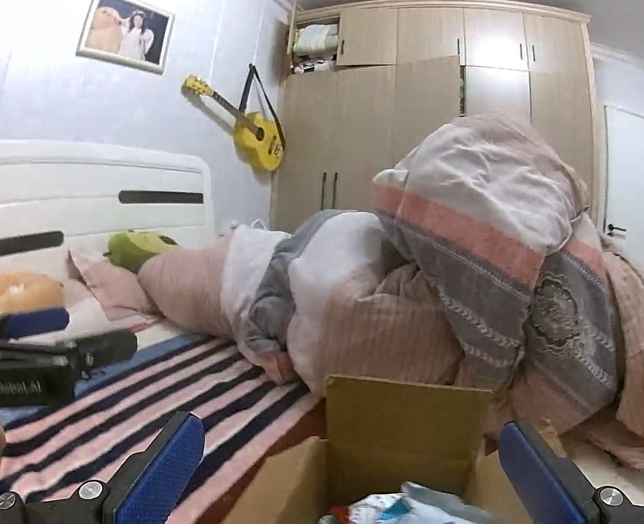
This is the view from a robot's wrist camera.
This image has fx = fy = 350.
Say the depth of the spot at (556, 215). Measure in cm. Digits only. 34.8
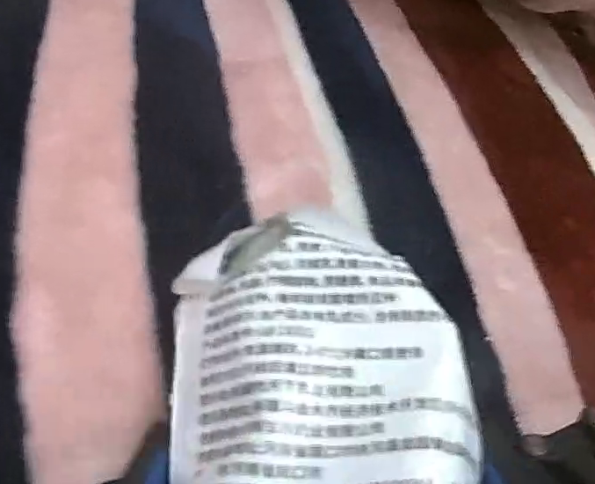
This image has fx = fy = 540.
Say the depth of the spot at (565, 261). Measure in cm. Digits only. 19.0
